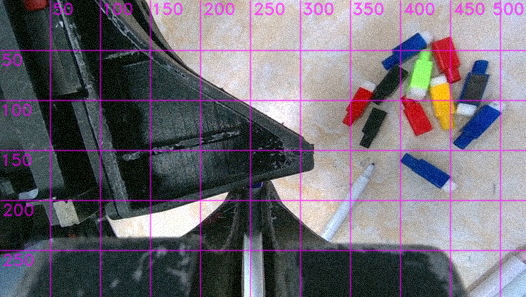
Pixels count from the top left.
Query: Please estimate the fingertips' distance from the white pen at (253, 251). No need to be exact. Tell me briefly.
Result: My estimate: 40mm.
